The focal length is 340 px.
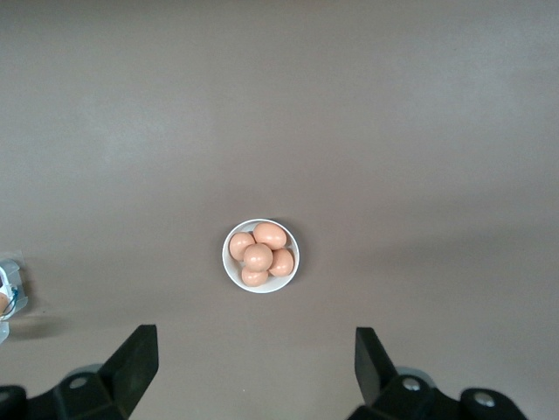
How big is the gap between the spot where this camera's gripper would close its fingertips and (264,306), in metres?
0.434

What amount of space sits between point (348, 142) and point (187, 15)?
310 mm

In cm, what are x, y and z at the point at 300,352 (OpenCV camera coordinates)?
(3.3, 24.9, 59.8)

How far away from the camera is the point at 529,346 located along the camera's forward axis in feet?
1.883

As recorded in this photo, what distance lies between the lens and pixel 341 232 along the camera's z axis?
55.5cm

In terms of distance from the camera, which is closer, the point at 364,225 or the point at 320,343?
the point at 364,225

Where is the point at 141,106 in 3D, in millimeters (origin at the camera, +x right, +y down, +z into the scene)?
(-221, -166, 531)

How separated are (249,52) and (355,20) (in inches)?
6.45

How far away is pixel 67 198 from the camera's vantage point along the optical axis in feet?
1.849

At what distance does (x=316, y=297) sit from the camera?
1.895 feet

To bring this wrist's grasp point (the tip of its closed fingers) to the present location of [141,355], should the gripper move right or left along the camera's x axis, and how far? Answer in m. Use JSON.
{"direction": "left", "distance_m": 0.045}

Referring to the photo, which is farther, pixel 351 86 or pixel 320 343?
pixel 320 343

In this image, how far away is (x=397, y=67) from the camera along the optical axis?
0.506 metres

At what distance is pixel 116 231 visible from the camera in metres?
0.571

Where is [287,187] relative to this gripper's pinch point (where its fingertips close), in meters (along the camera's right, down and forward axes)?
(0.021, -0.098, 0.382)

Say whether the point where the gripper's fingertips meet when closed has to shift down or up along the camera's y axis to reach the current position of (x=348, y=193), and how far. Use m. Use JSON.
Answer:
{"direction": "up", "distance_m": 0.088}

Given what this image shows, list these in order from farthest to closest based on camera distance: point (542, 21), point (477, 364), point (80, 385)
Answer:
point (477, 364)
point (542, 21)
point (80, 385)

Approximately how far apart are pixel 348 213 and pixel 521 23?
373 millimetres

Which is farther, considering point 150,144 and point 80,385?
point 150,144

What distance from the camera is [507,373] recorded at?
0.584 metres

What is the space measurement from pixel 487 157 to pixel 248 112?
1.249 ft

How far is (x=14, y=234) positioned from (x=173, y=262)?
0.282 metres

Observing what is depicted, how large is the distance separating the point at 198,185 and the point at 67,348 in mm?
396

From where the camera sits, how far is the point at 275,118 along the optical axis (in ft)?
1.729

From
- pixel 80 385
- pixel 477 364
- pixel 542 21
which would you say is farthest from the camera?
pixel 477 364

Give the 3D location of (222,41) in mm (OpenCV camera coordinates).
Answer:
(-90, -257, 509)

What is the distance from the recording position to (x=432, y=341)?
58.2 cm
